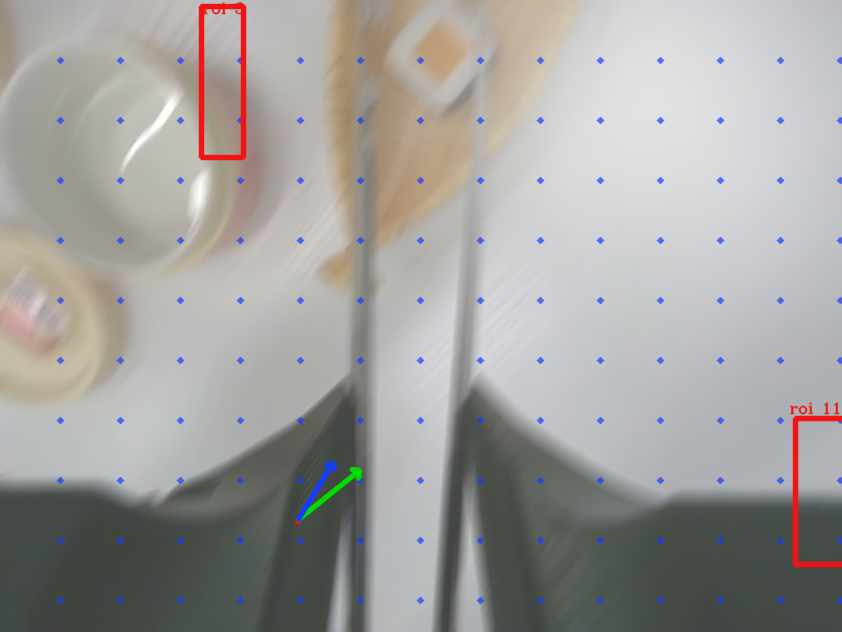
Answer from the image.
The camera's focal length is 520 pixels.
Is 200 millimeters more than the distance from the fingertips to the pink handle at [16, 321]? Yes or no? no
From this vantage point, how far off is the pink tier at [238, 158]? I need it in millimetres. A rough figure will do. 259 millimeters
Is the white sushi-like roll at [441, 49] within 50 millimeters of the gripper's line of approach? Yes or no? yes
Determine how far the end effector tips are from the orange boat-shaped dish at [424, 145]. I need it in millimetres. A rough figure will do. 165 millimeters
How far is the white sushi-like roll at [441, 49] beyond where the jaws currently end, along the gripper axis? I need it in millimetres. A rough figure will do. 171 millimeters
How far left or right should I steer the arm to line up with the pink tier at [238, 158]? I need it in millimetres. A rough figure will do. 88 millimeters to the left
